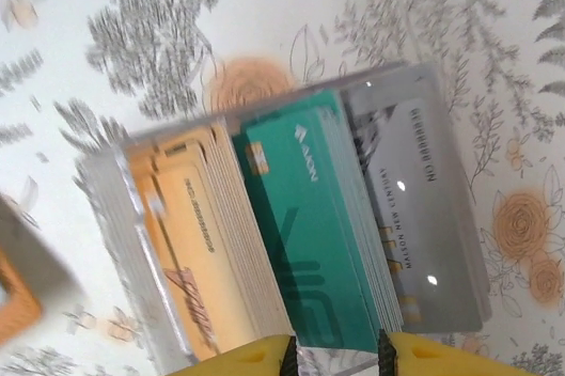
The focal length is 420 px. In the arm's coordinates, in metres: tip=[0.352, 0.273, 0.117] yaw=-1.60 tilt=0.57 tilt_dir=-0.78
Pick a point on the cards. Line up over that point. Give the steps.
Cards: pixel (310, 228)
Where the gripper would land: (277, 298)
Offset right in the image ≈ 0.011 m
Offset up in the image ≈ 0.022 m
Image right, in the arm's axes = (cos(yaw), sin(yaw)) = (cos(-1.60), sin(-1.60)) = (-0.029, -1.000)
Image up, in the arm's axes = (-sin(yaw), cos(yaw)) = (1.000, -0.029)
Move = offset right × image right + offset up × image up = 0.011 × (-0.029, -1.000) + 0.022 × (1.000, -0.029) = (0.022, -0.012) m
New position = tip + move = (0.352, 0.273) + (0.022, -0.012) = (0.374, 0.261) m
Distance to move = √(0.022² + (-0.012)²) = 0.025 m
Already lined up (within 0.02 m)? 0.025 ≥ 0.02, so no
